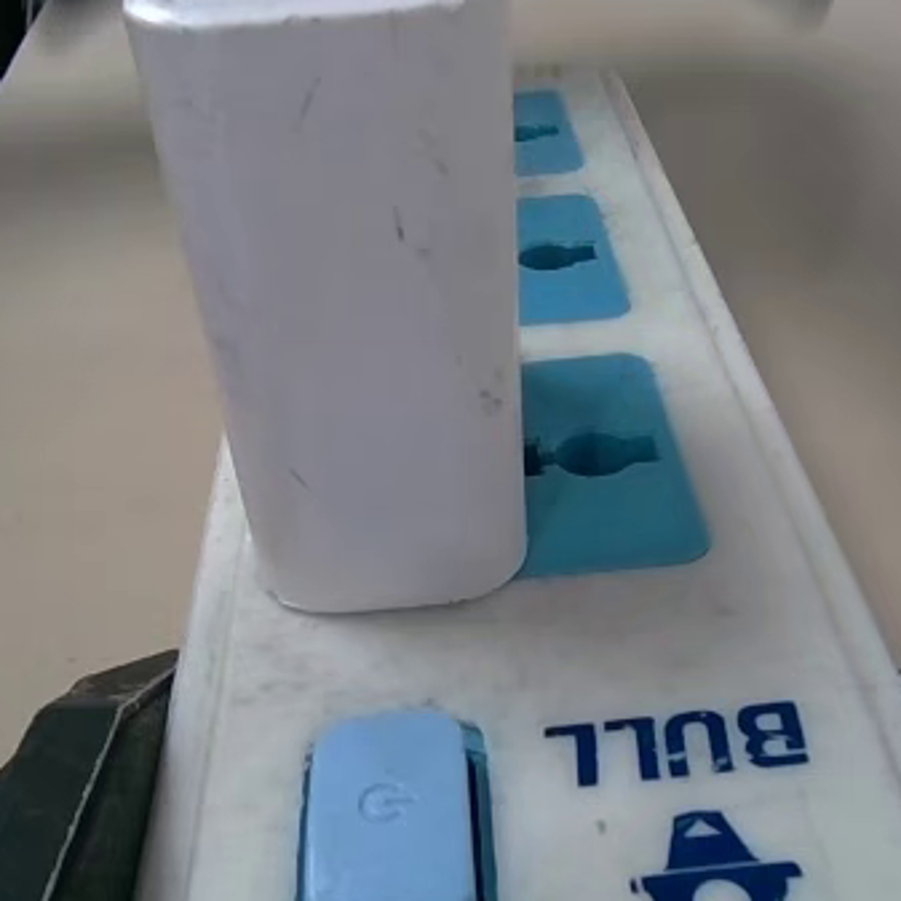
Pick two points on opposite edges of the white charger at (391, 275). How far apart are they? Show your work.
Actual span ~ 2.2 cm
Endpoints: (194, 282), (517, 272)
Span in pixels = sqrt((517 - 194)**2 + (282 - 272)**2) = 323 px
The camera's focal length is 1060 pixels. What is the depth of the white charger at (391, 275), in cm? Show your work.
Depth = focal length * actual span / span in pixels = 1060 * 2.2 / 323 = 7.2 cm
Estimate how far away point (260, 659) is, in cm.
8.1
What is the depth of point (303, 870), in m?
0.068
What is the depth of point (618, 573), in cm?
8.5
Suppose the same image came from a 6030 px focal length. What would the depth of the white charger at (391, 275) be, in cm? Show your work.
Depth = focal length * actual span / span in pixels = 6030 * 2.2 / 323 = 41.1 cm
